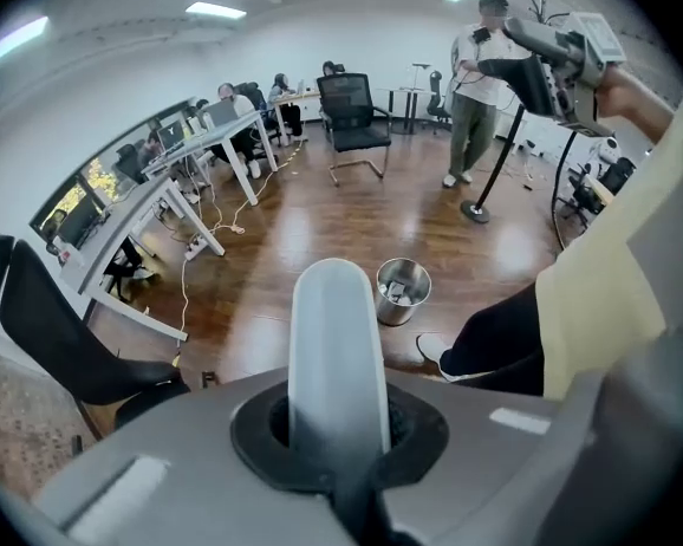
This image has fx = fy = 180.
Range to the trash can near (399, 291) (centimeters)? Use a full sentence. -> From where the picture was taken, the trash can near (399, 291) is about 95.7 centimeters away.
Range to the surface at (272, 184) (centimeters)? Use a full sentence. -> From where the picture was taken, the surface at (272, 184) is about 175.5 centimeters away.
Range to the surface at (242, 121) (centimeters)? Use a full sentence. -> From where the picture was taken, the surface at (242, 121) is about 114.9 centimeters away.
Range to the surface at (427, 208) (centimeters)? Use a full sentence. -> From where the picture was taken, the surface at (427, 208) is about 139.8 centimeters away.
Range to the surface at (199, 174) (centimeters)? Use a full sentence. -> From where the picture was taken, the surface at (199, 174) is about 183.6 centimeters away.
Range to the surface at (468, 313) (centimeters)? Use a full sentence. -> From where the picture was taken, the surface at (468, 313) is about 91.7 centimeters away.
